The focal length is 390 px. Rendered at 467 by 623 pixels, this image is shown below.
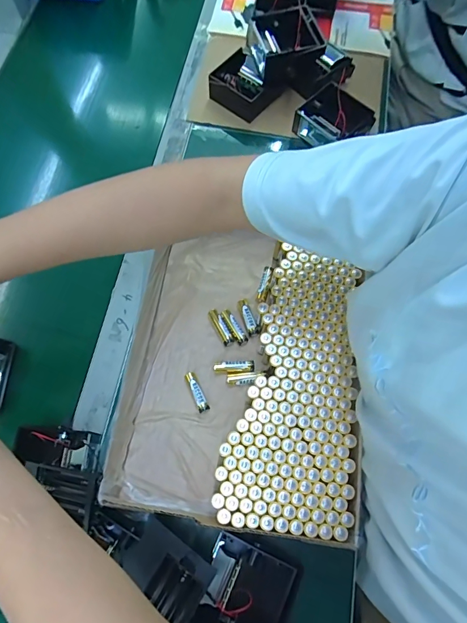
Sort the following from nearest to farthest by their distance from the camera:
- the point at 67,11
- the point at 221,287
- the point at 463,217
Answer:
1. the point at 463,217
2. the point at 221,287
3. the point at 67,11

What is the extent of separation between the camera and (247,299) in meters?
0.510

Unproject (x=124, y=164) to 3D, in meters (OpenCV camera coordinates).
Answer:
(-0.304, -0.407, 1.091)

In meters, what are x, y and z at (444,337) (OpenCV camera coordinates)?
(0.133, 0.017, 0.249)

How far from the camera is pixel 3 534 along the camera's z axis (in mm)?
273

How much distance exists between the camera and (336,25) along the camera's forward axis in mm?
703

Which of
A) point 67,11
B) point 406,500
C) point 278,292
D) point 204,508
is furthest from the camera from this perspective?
point 67,11

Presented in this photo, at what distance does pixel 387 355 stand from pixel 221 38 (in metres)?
0.661

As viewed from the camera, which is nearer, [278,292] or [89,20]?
[278,292]

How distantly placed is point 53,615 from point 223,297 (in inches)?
14.24

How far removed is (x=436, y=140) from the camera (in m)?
0.265

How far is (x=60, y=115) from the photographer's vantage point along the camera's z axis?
0.929m

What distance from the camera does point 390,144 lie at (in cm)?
29.1

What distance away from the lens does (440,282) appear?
258 millimetres

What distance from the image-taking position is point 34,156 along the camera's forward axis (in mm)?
970

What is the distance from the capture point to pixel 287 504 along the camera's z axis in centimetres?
37.7

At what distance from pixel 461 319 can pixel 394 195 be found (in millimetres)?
97

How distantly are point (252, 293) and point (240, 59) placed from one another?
15.56 inches

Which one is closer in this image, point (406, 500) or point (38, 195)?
point (406, 500)

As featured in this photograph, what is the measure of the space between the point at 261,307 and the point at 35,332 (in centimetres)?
30.1

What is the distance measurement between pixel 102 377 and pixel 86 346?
3.42 inches

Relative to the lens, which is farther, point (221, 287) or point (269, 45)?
point (269, 45)

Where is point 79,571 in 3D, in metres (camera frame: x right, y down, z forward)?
(-0.114, 0.192, 0.273)
